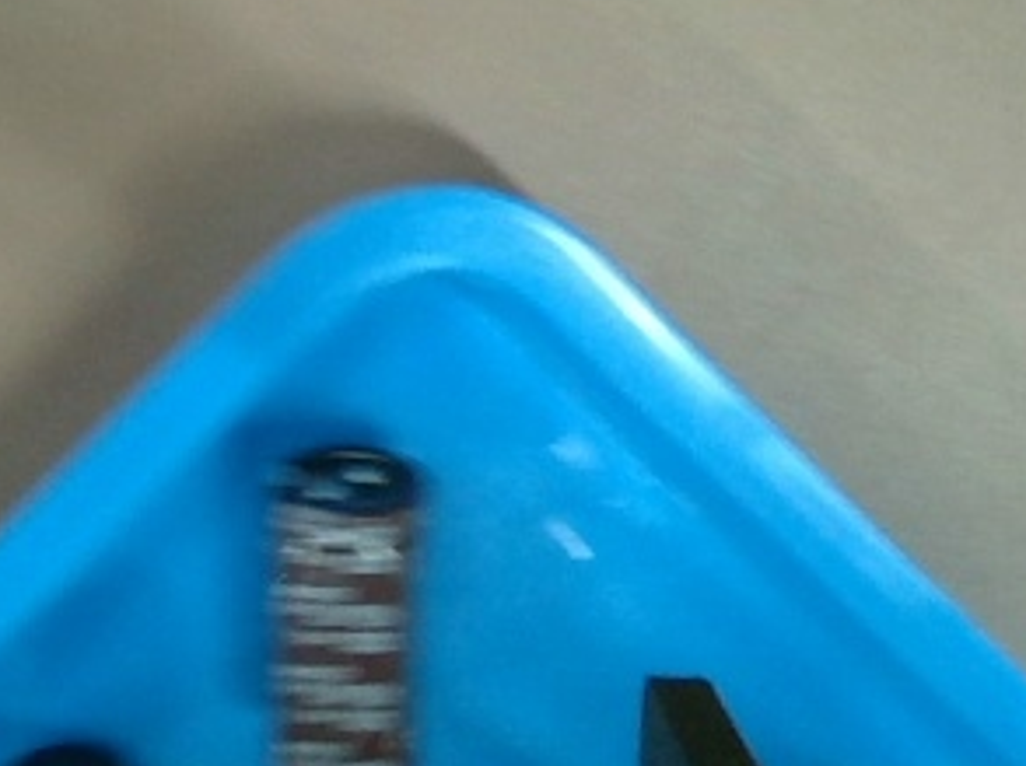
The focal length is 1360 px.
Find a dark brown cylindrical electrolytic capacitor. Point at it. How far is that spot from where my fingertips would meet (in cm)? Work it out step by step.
Where the fingertips would meet: at (241, 751), depth ~ 16.4 cm
Dark brown cylindrical electrolytic capacitor: at (341, 501), depth ~ 23.7 cm
Ahead = object depth - fingertip depth = 23.7 - 16.4 = 7.3 cm
Right of the fingertips ~ 1.3 cm
Down from the fingertips ~ -1.6 cm
Distance = sqrt(ahead**2 + right**2 + down**2) = sqrt(7.3**2 + 1.3**2 + (-1.6)**2) = 7.6 cm
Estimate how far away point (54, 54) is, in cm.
24.2
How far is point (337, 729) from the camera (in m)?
0.244
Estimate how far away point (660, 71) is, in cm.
24.7
